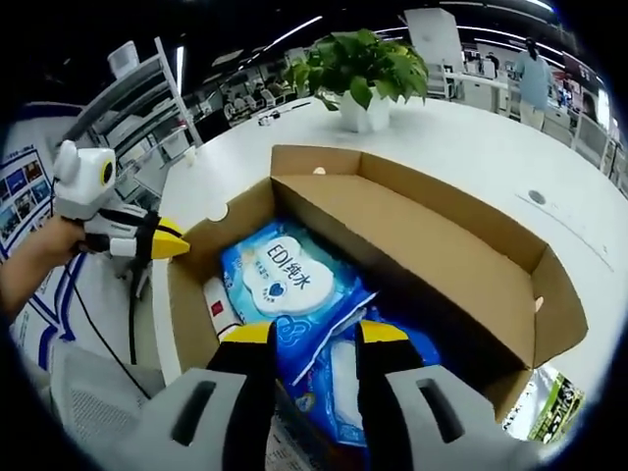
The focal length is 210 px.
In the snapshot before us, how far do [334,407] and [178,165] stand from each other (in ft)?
4.725

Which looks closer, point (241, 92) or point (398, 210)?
point (398, 210)

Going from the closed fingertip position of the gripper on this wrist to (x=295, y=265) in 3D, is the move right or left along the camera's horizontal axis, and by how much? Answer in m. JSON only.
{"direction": "left", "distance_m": 0.030}

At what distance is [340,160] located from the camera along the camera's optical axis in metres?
0.291

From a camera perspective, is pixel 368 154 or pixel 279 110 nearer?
pixel 368 154

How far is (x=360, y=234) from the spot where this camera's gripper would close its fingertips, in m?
0.058

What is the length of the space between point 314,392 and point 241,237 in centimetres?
19.8

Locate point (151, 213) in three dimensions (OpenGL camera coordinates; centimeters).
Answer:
(-20.2, 2.3, -19.7)

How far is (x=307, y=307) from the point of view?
0.158 meters

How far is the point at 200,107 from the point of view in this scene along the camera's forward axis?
187.07 inches

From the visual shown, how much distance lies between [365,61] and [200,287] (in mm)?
527

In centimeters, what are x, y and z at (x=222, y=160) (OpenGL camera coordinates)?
(-35.5, 27.4, -70.2)

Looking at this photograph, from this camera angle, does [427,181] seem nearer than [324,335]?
No

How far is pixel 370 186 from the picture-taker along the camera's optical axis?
0.265 meters

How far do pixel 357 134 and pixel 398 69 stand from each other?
22.0 centimetres

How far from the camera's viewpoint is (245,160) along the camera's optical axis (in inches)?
23.66

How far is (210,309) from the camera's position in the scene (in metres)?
0.195

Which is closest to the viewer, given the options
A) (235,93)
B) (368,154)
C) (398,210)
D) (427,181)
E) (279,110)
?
(398,210)

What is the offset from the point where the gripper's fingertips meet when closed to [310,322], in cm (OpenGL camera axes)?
(-1.5, -1.5, -2.3)

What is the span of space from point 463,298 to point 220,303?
0.218m

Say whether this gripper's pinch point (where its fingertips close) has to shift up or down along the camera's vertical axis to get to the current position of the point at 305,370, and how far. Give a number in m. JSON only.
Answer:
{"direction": "down", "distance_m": 0.040}

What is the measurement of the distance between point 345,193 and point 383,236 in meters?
0.090

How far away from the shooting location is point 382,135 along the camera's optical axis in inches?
18.42

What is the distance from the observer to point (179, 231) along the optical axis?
0.689 feet

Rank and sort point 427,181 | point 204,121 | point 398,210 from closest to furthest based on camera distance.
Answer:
point 398,210, point 427,181, point 204,121

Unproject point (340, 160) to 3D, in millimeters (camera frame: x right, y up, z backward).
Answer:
(38, 106, -292)

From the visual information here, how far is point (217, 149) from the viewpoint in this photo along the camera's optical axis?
904 millimetres
